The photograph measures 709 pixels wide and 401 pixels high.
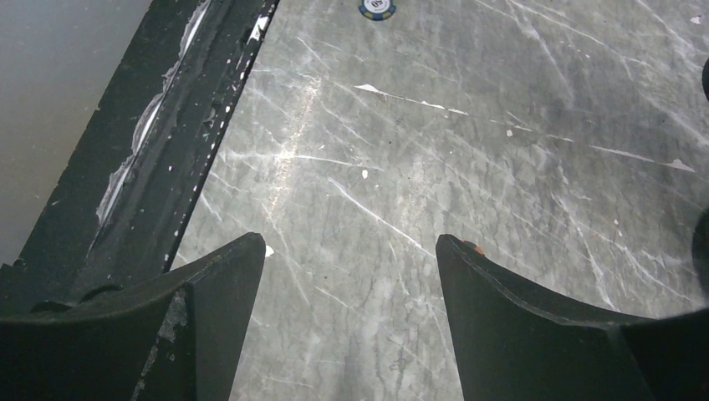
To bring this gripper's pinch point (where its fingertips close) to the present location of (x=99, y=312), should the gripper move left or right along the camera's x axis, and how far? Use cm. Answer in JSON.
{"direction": "left", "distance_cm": 4.6}

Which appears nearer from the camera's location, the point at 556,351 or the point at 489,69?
the point at 556,351

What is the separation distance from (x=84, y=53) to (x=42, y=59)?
3.8 centimetres

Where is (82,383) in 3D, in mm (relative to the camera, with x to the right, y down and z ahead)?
(-45, 30, 58)

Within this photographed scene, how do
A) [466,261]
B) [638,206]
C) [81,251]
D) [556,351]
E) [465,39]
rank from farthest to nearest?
1. [465,39]
2. [638,206]
3. [81,251]
4. [466,261]
5. [556,351]

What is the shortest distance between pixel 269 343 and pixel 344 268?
0.269ft

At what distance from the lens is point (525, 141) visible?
0.34 metres

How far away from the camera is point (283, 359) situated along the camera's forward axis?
0.28m

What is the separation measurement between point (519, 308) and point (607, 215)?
30.9 centimetres

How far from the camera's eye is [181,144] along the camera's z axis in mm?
325

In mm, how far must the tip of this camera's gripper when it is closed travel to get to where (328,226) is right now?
162

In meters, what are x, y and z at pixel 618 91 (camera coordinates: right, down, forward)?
(0.256, -0.107, 0.357)

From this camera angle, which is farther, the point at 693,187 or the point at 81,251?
the point at 693,187

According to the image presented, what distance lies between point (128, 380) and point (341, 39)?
35.5cm

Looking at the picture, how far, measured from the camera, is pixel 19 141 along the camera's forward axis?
31.8cm

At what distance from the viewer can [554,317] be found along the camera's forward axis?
6.6cm

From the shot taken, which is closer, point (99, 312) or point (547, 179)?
point (99, 312)

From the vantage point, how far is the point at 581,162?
1.098ft

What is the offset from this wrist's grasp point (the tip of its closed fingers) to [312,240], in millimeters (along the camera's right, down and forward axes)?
(-35, 16, 157)

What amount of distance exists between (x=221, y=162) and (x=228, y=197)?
34 millimetres

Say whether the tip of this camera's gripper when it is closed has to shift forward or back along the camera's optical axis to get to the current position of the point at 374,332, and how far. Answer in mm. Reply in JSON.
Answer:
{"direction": "forward", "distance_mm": 138}

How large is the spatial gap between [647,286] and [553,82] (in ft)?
0.67

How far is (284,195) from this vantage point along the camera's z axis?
31.6 cm

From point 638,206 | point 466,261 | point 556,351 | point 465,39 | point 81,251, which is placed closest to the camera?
point 556,351

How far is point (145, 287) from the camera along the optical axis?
0.09 meters

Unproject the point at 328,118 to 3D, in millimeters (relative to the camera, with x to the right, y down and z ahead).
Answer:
(-30, -75, 338)

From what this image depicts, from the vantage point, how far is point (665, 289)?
30.4 cm
